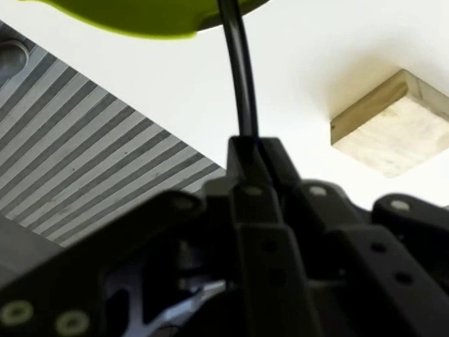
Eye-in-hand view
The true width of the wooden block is 81 mm.
